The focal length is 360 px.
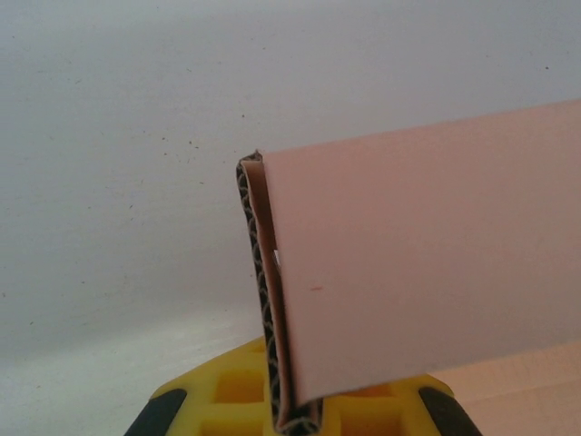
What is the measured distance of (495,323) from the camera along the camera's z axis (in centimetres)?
5.5

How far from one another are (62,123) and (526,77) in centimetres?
23.8

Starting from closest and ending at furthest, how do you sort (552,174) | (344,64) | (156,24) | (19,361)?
(552,174), (19,361), (156,24), (344,64)

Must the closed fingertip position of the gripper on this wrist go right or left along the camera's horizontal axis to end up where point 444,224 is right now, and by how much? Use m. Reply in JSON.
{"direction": "right", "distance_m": 0.024}

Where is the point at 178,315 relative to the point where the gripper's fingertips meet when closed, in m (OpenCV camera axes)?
(-0.043, 0.002, 0.040)

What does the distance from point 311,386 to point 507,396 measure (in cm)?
12.3

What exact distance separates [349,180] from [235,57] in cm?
11.5

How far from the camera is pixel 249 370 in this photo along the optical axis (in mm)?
71

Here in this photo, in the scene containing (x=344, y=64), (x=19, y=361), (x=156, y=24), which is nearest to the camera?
(x=19, y=361)

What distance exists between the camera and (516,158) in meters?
0.061

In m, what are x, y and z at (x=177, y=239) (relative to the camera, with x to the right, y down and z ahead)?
(-0.042, 0.008, 0.135)

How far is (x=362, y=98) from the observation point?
0.552 feet

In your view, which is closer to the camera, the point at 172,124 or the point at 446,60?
the point at 172,124

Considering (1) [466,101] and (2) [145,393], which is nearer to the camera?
(2) [145,393]

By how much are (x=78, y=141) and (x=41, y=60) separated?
0.032m

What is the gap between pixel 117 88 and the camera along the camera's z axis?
135 mm

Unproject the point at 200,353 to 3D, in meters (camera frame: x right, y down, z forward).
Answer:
(-0.033, 0.051, 0.133)

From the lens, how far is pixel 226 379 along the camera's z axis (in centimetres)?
7.0

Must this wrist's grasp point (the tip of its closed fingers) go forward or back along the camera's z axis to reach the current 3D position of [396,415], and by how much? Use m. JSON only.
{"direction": "back", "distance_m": 0.036}

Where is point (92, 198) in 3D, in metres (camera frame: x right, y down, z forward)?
(-0.071, -0.007, 0.128)

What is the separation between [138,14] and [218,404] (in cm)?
14.6

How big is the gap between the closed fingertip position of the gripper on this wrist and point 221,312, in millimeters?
52

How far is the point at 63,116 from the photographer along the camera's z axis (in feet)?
0.420

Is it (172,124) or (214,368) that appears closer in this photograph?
(214,368)

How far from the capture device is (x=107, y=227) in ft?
0.421

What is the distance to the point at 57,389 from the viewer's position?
118mm

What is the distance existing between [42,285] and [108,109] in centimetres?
6.7
